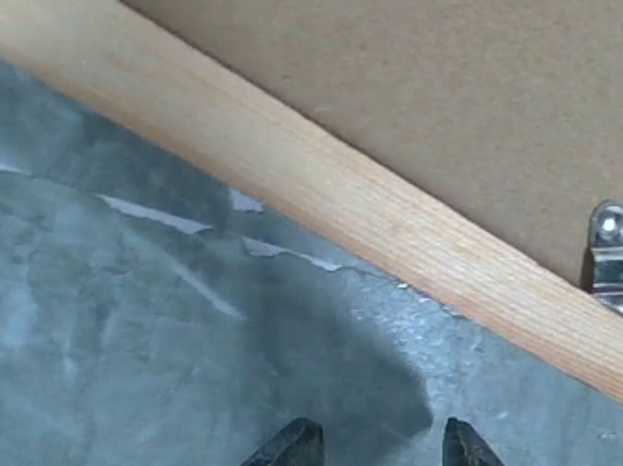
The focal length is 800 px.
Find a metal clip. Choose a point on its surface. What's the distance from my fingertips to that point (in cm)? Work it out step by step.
Where the fingertips would meet: pixel (378, 432), depth ≈ 14.9 cm
Metal clip: pixel (611, 249), depth ≈ 15.0 cm
Ahead = object depth - fingertip depth = 15.0 - 14.9 = 0.1 cm
Right of the fingertips ≈ 4.4 cm
Down from the fingertips ≈ -3.4 cm
Straight-line distance = sqrt(ahead^2 + right^2 + down^2) = sqrt(0.1^2 + 4.4^2 + (-3.4)^2) = 5.6 cm
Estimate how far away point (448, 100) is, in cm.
13.4
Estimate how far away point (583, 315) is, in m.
0.143
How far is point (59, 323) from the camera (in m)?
0.132
